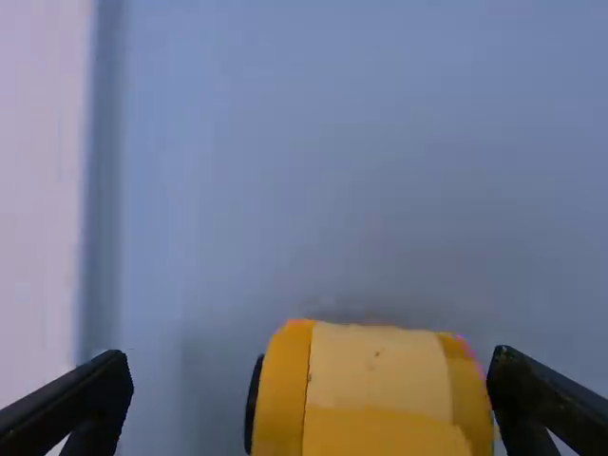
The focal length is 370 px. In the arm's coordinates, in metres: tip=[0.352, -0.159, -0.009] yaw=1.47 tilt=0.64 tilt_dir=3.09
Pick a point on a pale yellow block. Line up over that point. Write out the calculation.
Pale yellow block: pixel (387, 368)
Going straight down, the gripper lands at: (307, 369)
Offset right in the image ≈ 0.018 m
Offset up in the image ≈ 0.002 m
Image right, in the arm's axes = (cos(yaw), sin(yaw)) = (cos(1.47), sin(1.47)) = (0.101, 0.995)
Image up, in the arm's axes = (-sin(yaw), cos(yaw)) = (-0.995, 0.101)
Move = offset right × image right + offset up × image up = 0.018 × (0.101, 0.995) + 0.002 × (-0.995, 0.101) = (0.000, 0.018) m
New position = tip + move = (0.352, -0.159) + (0.000, 0.018) = (0.352, -0.141) m
Distance to move = √(0.000² + 0.018²) = 0.018 m
Lined up before moving (within 0.02 m)? 0.018 < 0.02, so yes
